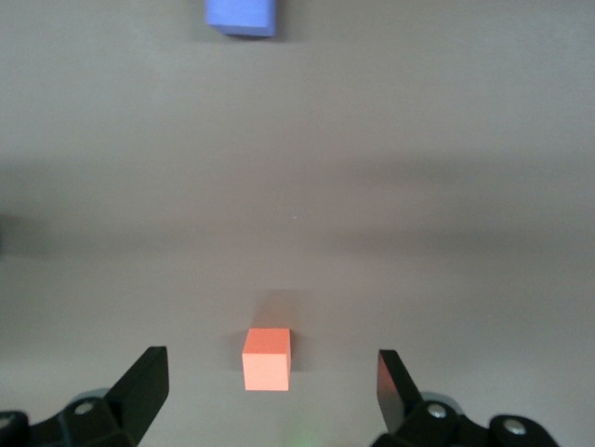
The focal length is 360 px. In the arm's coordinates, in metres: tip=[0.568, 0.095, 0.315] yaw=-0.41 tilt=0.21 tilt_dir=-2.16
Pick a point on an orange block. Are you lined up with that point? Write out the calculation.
Orange block: pixel (267, 359)
Going straight down, the gripper lands at: (297, 192)
Gap right in the image ≈ -0.043 m
Gap up in the image ≈ -0.222 m
Image right, in the arm's axes = (cos(yaw), sin(yaw)) = (cos(-0.41), sin(-0.41)) = (0.917, -0.399)
Image up, in the arm's axes = (-sin(yaw), cos(yaw)) = (0.399, 0.917)
Move = gap right * image right + gap up * image up = -0.043 * (0.917, -0.399) + (-0.222) * (0.399, 0.917) = (-0.128, -0.186) m
New position = tip + move = (0.568, 0.095) + (-0.128, -0.186) = (0.440, -0.091) m
Distance to move = sqrt((-0.128)^2 + (-0.186)^2) = 0.226 m
Lined up (within 0.02 m)? 0.226 >= 0.02, so no
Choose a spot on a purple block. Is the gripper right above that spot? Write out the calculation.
Purple block: pixel (240, 16)
Going straight down, the gripper lands at: (297, 192)
Gap right in the image ≈ -0.052 m
Gap up in the image ≈ 0.191 m
Image right, in the arm's axes = (cos(yaw), sin(yaw)) = (cos(-0.41), sin(-0.41)) = (0.917, -0.399)
Image up, in the arm's axes = (-sin(yaw), cos(yaw)) = (0.399, 0.917)
Move = gap right * image right + gap up * image up = -0.052 * (0.917, -0.399) + 0.191 * (0.399, 0.917) = (0.029, 0.196) m
New position = tip + move = (0.568, 0.095) + (0.029, 0.196) = (0.597, 0.291) m
Distance to move = sqrt(0.029^2 + 0.196^2) = 0.198 m
Lined up (within 0.02 m)? 0.198 >= 0.02, so no
